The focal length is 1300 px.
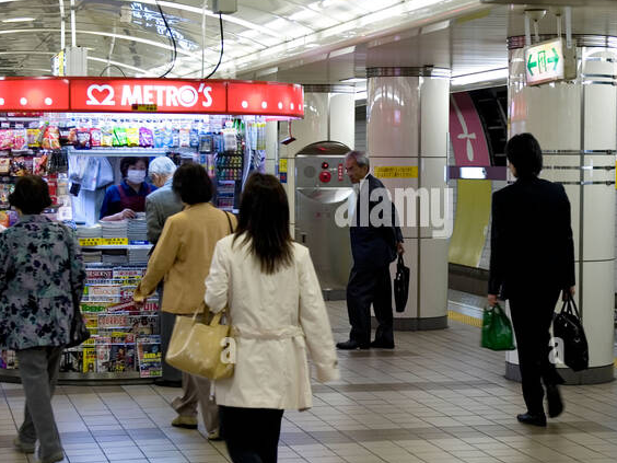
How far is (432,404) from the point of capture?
31.7 ft

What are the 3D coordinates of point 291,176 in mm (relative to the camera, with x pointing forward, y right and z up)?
(19896, -253, 835)

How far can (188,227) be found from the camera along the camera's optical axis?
7.87 metres

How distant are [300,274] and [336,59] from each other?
10.0m

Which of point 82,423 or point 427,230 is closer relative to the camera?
point 82,423

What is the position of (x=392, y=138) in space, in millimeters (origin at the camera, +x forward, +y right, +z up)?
(14606, 947, 1048)

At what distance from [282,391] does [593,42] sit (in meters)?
6.01

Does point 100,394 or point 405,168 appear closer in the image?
point 100,394

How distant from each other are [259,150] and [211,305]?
5.93m

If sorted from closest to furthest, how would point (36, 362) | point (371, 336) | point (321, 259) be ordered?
point (36, 362)
point (371, 336)
point (321, 259)

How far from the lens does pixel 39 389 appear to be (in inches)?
292

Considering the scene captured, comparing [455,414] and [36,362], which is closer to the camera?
[36,362]

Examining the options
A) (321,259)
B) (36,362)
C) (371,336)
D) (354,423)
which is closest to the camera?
(36,362)

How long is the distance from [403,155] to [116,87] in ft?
15.3

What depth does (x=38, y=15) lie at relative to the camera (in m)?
18.2

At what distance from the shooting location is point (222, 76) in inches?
863

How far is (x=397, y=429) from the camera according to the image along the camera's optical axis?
8670 millimetres

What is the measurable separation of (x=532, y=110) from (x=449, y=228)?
3.83 m

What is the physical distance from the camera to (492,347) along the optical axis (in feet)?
27.6

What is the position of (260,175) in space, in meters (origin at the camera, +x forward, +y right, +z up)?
(6.10, -0.22, 0.26)

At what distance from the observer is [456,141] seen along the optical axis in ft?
73.0

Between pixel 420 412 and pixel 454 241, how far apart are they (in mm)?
12149

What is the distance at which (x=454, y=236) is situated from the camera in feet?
69.9
